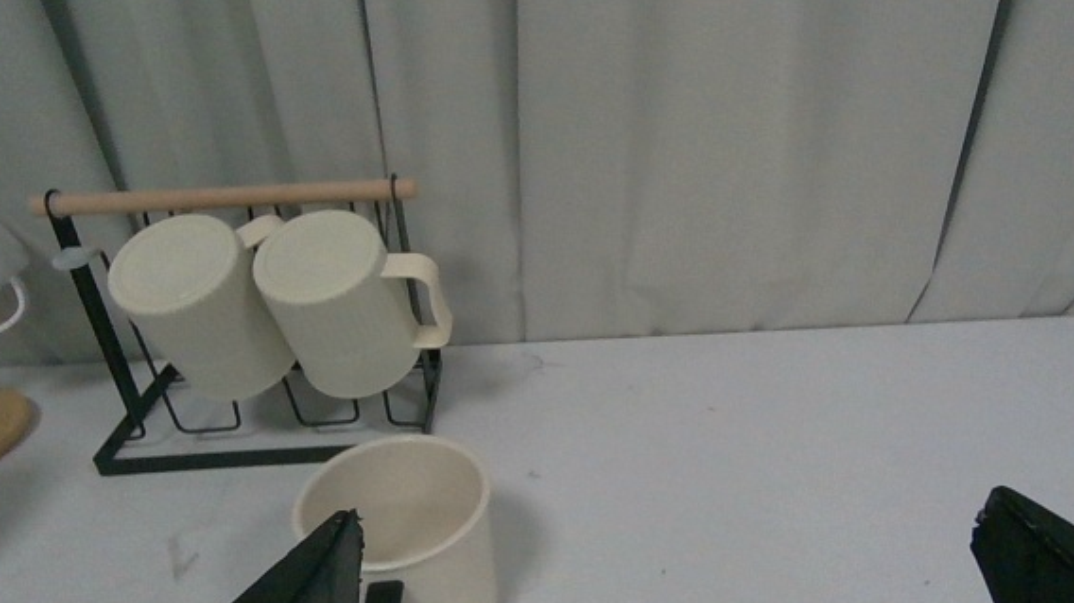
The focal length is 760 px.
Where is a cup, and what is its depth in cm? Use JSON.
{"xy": [180, 278], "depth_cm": 42.0}
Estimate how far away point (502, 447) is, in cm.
52.5
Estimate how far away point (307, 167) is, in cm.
53.4
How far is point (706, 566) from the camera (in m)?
0.428
